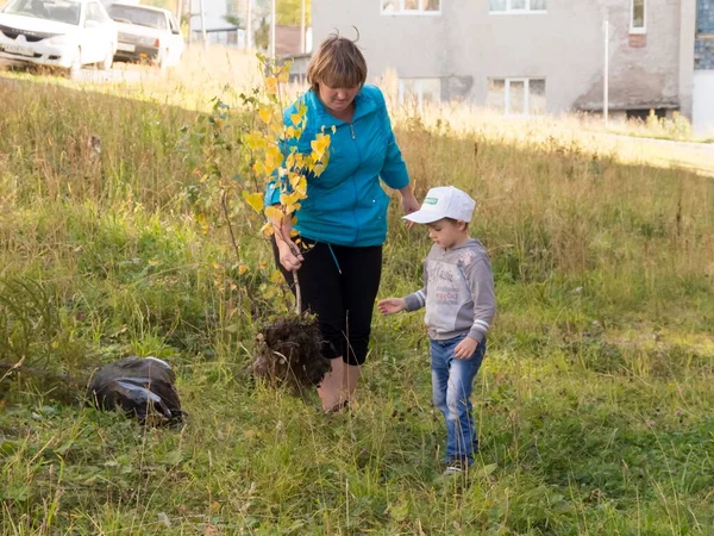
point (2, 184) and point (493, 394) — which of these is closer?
point (493, 394)

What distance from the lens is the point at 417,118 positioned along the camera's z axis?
11391 millimetres

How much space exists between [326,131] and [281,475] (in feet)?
5.42

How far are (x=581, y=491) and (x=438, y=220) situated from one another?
1.29 meters

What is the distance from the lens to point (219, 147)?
240 inches

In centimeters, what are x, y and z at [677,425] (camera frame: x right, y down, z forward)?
(162, 79, 516)

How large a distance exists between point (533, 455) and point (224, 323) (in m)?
2.32

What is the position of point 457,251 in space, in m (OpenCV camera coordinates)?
(0.42, -0.07, 4.33)

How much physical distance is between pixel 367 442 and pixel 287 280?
1033mm

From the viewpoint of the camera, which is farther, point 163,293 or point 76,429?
point 163,293

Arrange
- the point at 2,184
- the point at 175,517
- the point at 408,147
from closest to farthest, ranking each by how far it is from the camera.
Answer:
1. the point at 175,517
2. the point at 2,184
3. the point at 408,147

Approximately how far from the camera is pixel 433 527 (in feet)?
12.4

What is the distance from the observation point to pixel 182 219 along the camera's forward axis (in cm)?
783

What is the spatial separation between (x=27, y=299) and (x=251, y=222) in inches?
97.1

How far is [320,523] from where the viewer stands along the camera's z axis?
3846mm

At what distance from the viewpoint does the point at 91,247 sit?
715 cm

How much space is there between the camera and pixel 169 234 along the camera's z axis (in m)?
7.53

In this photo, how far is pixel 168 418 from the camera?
188 inches

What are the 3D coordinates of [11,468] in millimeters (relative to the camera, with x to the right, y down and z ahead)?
(-1304, 756, 3865)

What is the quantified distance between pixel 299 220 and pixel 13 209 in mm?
3256

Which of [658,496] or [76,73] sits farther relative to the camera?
[76,73]

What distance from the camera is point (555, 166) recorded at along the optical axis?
11.7 metres

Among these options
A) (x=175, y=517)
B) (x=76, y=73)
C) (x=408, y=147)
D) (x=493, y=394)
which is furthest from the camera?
(x=76, y=73)
